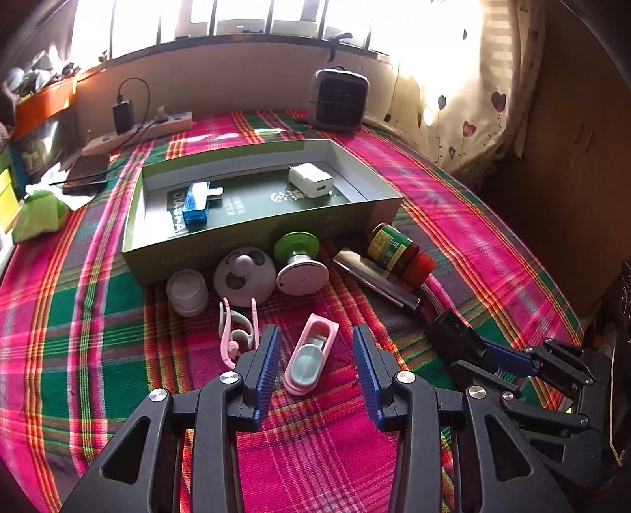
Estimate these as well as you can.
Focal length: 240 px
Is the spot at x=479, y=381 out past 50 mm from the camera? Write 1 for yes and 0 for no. 1
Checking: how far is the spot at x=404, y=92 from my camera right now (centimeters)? The spot at x=404, y=92 sits about 53.0 cm away.
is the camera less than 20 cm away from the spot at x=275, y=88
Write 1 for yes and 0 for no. 0
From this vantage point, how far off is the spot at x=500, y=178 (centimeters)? Maybe 73.2 cm.
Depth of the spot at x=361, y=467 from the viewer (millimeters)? Looks like 97 mm.
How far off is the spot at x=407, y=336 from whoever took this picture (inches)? Close to 6.2 in.
